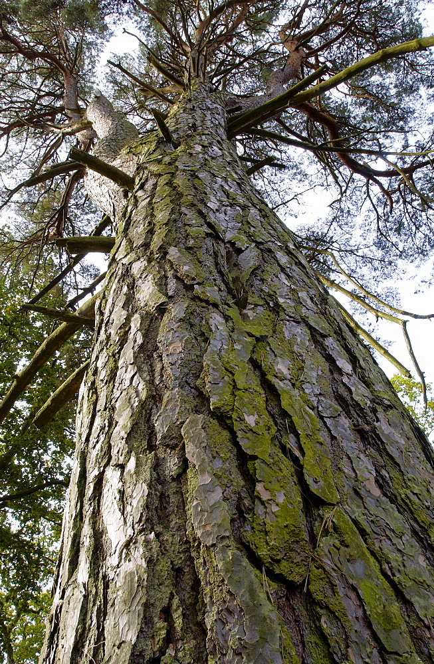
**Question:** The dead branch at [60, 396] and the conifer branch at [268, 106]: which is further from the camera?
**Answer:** conifer branch

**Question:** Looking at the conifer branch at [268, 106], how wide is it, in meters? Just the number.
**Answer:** 0.07

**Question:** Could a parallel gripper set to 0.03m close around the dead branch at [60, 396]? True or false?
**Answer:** False

